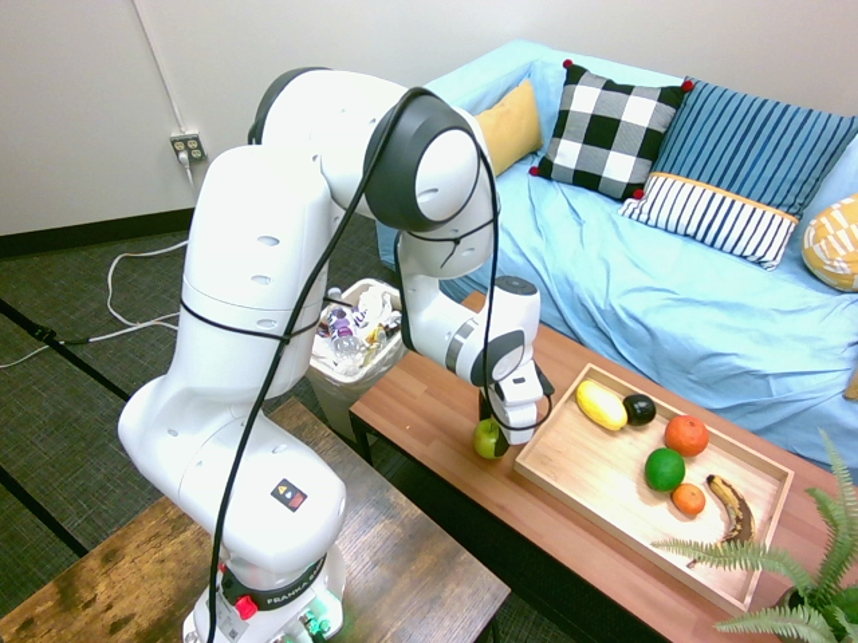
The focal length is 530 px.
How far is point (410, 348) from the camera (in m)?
0.807
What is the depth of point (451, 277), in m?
0.606
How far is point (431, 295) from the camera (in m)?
0.752
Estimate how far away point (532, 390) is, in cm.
82.5
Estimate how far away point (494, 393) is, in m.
0.909
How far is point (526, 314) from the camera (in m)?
0.778
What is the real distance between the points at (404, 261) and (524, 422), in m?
0.339
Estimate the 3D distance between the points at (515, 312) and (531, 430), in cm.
20.9
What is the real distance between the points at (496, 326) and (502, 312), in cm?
2.4
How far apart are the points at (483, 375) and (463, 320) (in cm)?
8.5
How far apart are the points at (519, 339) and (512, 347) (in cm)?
2.1
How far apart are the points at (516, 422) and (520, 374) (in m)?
0.076
